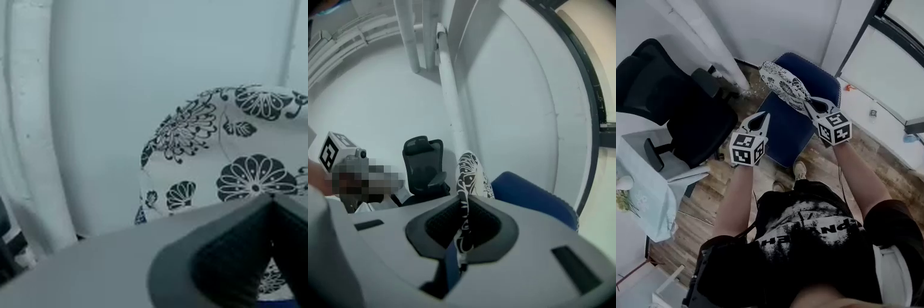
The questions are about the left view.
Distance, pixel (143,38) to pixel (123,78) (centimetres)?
13.3

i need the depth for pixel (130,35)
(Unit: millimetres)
573

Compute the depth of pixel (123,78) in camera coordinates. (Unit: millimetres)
643

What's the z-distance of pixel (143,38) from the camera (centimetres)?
55.8

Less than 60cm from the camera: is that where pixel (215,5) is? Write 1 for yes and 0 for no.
1

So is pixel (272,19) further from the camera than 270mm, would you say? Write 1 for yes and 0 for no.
1

